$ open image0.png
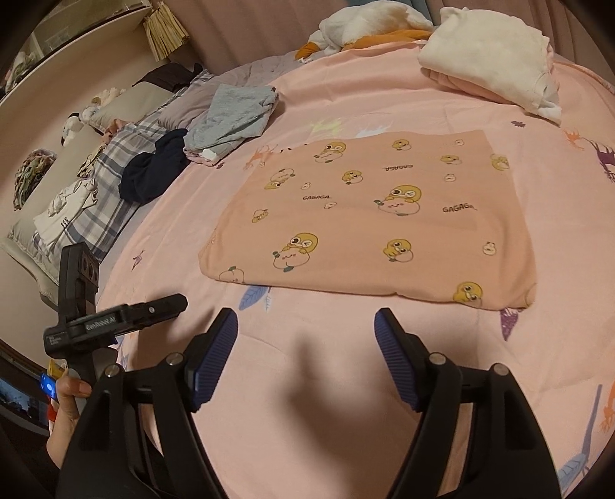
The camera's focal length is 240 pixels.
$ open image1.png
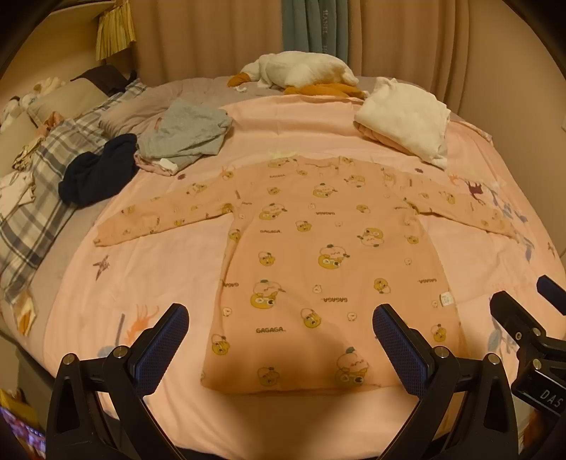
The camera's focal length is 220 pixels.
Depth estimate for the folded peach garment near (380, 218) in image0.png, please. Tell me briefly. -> Approximately 21.2 cm.
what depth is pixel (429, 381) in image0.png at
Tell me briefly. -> Roughly 6.4 cm from the viewpoint.
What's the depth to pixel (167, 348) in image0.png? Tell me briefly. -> 23.5 cm, roughly.
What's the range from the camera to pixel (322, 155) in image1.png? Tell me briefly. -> About 50.2 cm from the camera.
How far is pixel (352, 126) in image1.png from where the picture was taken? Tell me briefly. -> The camera is 54.8 cm from pixel (352, 126) in image1.png.
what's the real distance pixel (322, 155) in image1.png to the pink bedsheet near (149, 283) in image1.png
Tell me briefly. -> 46.9 cm or so.
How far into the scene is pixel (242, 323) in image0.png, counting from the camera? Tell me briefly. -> 21.8 cm from the camera.
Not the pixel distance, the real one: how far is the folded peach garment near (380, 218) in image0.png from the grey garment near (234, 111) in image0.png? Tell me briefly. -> roughly 54.5 cm
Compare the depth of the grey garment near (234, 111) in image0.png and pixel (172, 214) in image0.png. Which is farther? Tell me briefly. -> Looks like the grey garment near (234, 111) in image0.png.
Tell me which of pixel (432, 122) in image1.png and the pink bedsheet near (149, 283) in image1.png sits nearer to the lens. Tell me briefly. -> Closer: the pink bedsheet near (149, 283) in image1.png
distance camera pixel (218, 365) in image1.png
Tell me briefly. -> It's roughly 22.0 cm from the lens.
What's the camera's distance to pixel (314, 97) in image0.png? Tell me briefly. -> 49.0 cm, roughly.
